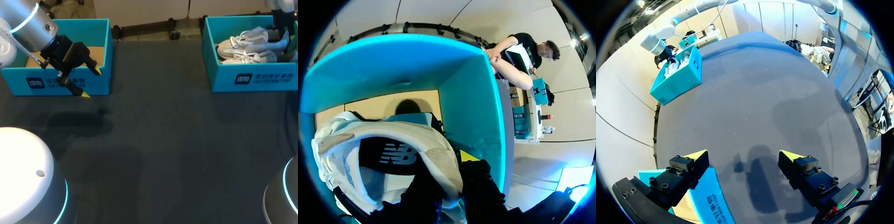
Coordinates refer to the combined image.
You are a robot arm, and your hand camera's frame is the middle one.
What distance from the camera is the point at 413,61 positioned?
0.263ft

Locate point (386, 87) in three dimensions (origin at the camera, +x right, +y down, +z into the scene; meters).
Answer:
(-0.102, -0.041, 0.119)

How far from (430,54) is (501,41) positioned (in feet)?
3.021

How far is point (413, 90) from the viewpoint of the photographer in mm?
169

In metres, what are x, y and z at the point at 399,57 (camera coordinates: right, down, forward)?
(-0.048, -0.051, 0.067)

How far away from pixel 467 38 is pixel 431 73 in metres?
1.860

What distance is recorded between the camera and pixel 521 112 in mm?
1007

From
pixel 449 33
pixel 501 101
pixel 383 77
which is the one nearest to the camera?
pixel 383 77

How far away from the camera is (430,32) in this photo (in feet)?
3.377

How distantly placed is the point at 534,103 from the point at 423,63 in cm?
119.0

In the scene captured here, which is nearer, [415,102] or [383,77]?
[383,77]

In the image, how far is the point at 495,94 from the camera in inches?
3.45

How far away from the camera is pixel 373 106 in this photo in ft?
0.442

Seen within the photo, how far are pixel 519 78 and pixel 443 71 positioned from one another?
27.41 inches

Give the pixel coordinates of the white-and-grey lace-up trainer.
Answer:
(415, 140)

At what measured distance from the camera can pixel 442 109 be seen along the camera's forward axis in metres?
0.189

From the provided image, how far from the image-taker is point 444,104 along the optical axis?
7.12 inches

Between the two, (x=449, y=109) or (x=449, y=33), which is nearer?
(x=449, y=109)
